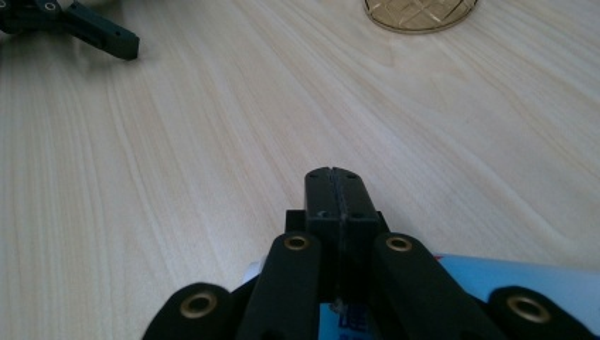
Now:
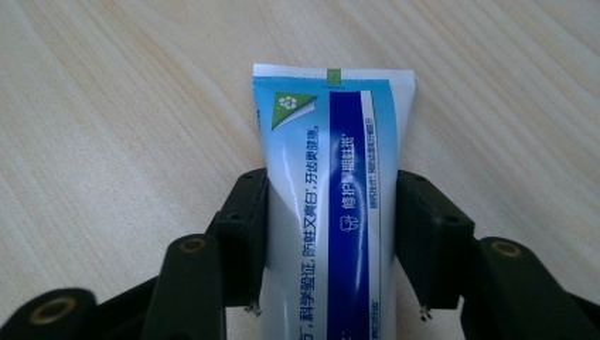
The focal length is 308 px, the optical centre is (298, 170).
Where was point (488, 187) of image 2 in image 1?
out of view
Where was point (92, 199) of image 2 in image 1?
hidden
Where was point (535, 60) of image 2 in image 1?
out of view
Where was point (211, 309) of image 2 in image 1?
on the gripper
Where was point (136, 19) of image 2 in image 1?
[403, 108]
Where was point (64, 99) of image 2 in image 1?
[347, 163]
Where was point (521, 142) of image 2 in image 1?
out of view
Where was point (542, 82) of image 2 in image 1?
out of view
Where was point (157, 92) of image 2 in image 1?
[427, 163]
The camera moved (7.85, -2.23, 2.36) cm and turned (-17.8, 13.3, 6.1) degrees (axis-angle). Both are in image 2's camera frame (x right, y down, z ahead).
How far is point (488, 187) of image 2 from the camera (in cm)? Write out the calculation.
In image 1: out of view, so can't triangulate
Depth by eye ≈ 11.2 cm
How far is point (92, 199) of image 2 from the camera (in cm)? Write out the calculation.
In image 1: hidden, so can't triangulate
Depth by eye ≈ 11.3 cm
